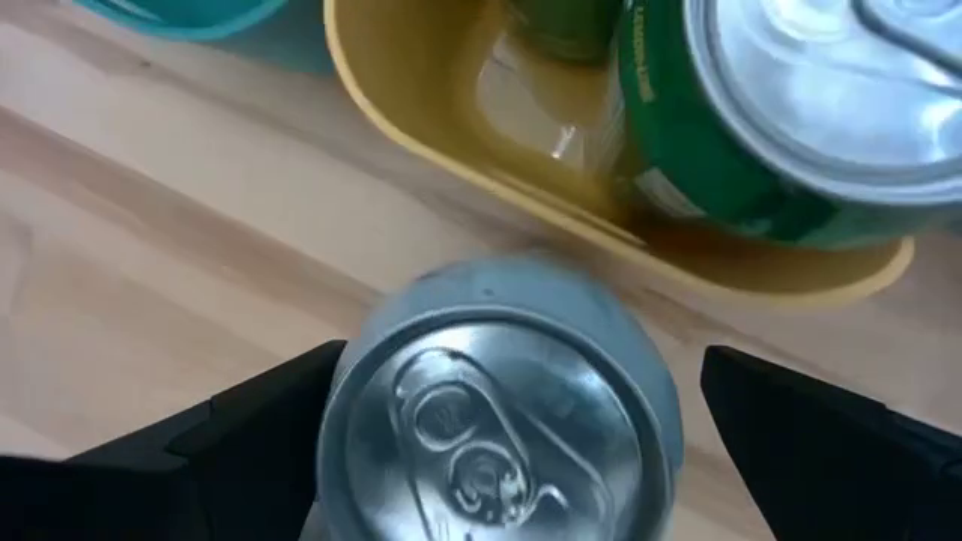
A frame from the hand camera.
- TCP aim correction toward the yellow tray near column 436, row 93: 3cm to the left, then 5cm up
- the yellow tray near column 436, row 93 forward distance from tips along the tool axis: 8cm
